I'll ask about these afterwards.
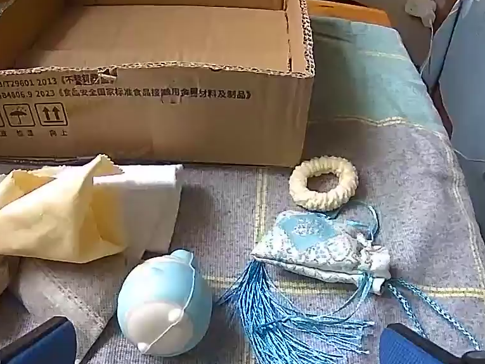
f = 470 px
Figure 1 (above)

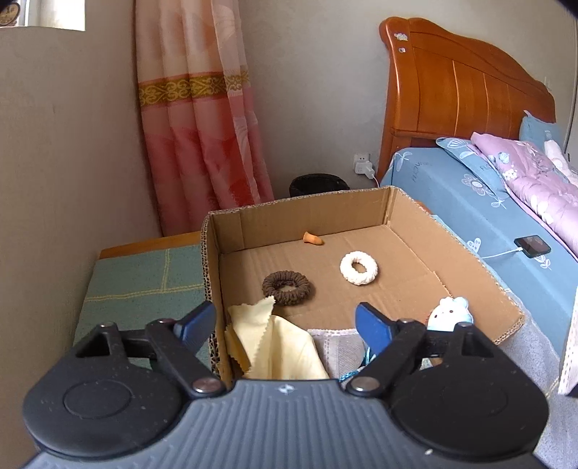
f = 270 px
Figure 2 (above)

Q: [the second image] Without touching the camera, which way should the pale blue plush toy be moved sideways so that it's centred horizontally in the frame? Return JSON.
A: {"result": "left"}
